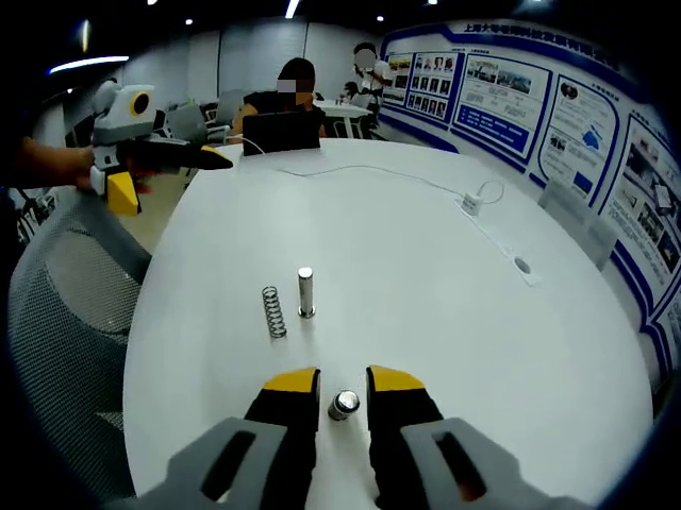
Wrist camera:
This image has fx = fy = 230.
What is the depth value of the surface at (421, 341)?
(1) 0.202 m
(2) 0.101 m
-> 1
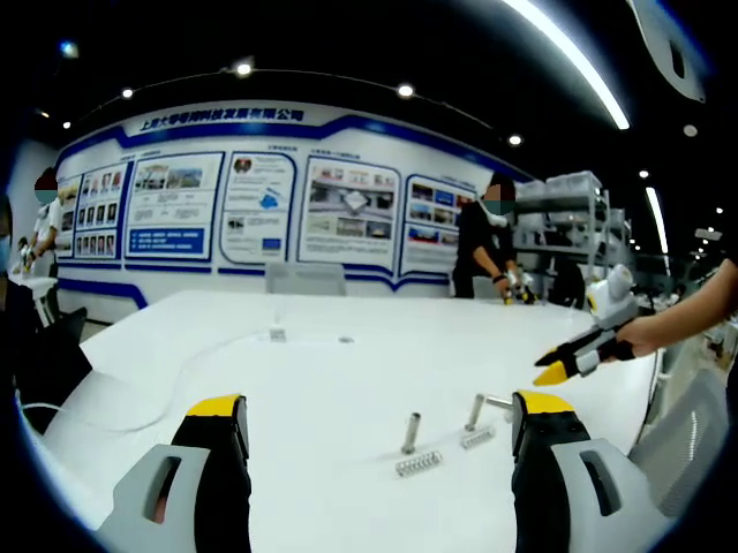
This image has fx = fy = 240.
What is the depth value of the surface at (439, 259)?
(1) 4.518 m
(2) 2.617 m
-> 2
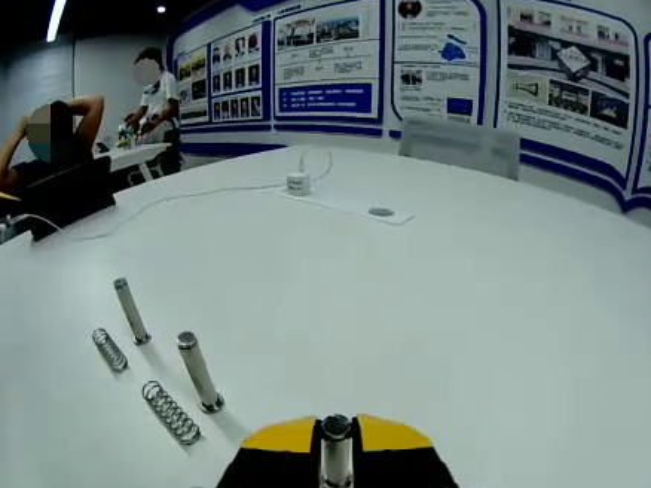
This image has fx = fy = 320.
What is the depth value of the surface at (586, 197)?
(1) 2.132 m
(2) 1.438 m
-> 2
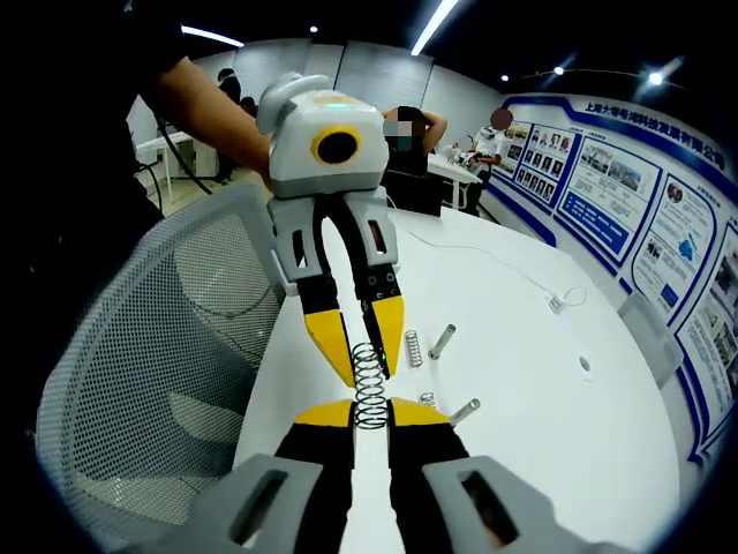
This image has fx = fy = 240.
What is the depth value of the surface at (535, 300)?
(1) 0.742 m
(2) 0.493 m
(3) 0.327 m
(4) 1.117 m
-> 2
